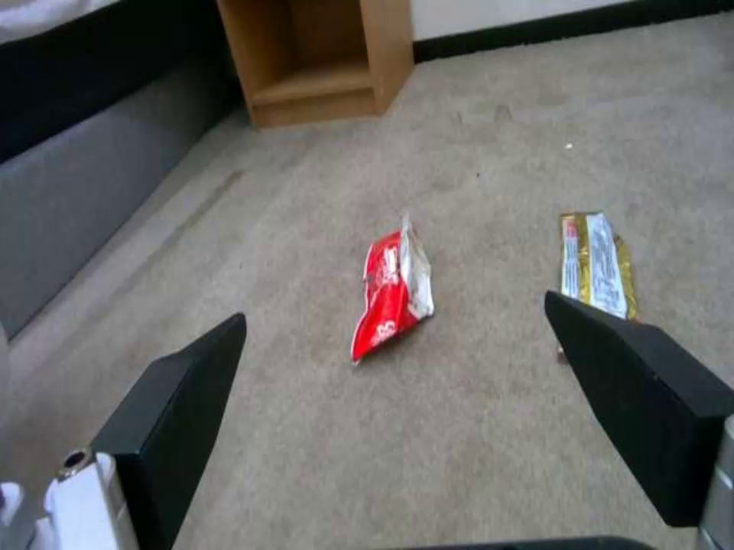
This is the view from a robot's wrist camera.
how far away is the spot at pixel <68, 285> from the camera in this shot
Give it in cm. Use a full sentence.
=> Seen from the camera, the spot at pixel <68, 285> lies at a depth of 71.0 cm.
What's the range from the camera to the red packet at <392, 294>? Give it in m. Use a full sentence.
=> The red packet at <392, 294> sits 0.416 m from the camera.
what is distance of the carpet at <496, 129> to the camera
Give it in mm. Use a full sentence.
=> The carpet at <496, 129> has a depth from the camera of 731 mm.
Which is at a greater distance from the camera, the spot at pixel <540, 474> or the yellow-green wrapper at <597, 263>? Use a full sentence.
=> Comparing the yellow-green wrapper at <597, 263> and the spot at pixel <540, 474>, the more distant object is the yellow-green wrapper at <597, 263>.
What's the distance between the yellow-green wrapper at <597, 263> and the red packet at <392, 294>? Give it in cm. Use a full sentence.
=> The red packet at <392, 294> lies at a distance from the yellow-green wrapper at <597, 263> of about 23.3 cm.
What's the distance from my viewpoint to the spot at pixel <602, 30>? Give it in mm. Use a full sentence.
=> In this image, the depth of the spot at pixel <602, 30> is roughly 944 mm.
